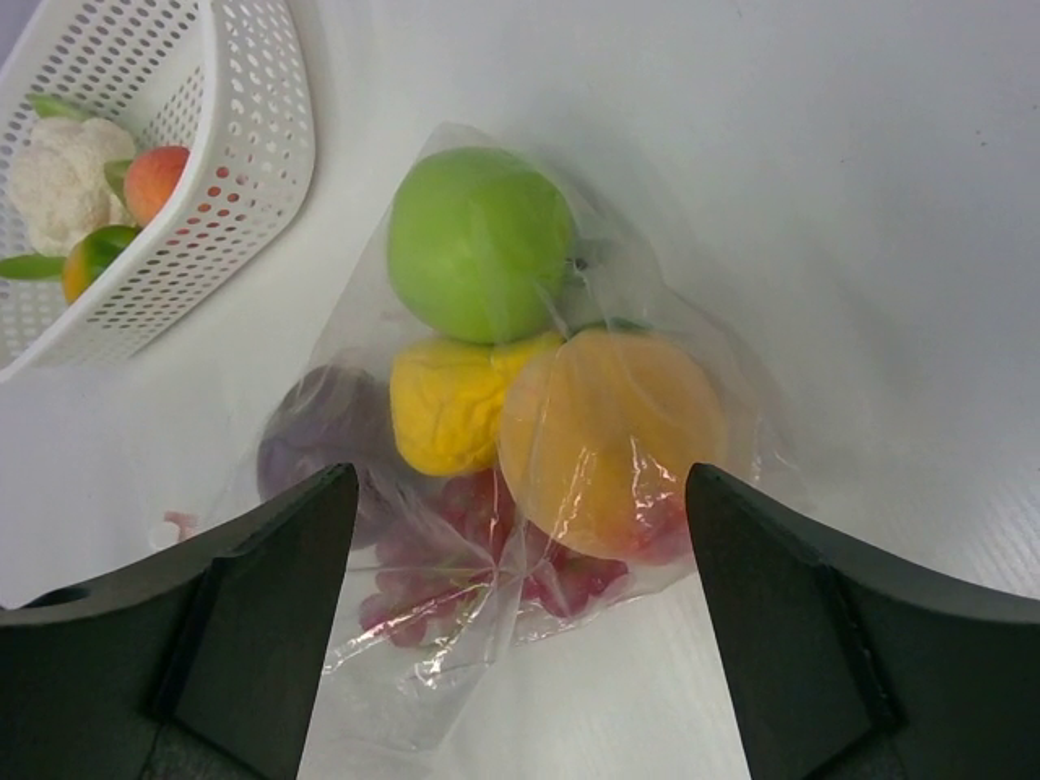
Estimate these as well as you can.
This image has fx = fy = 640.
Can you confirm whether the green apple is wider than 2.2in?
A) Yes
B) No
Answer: A
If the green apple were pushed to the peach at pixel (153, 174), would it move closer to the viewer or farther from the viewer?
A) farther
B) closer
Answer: A
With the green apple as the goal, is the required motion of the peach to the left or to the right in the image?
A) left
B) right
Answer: B
